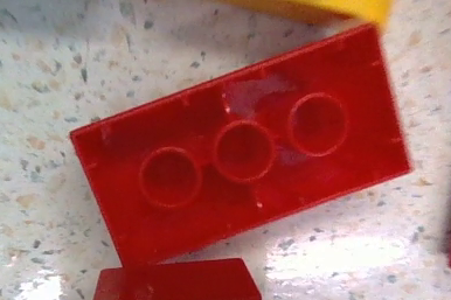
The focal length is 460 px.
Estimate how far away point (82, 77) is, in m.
0.109
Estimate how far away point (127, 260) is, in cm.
9.7
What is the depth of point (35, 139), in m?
0.112
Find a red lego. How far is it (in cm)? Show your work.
Location: (293, 132)
Endpoints: (98, 203), (391, 96)
Size in pixels = sqrt((391 - 98)^2 + (203 - 96)^2) = 312 px
Actual size ≈ 6.3 cm
Depth = focal length * actual size / size in pixels = 460 * 6.3 / 312 = 9.3 cm
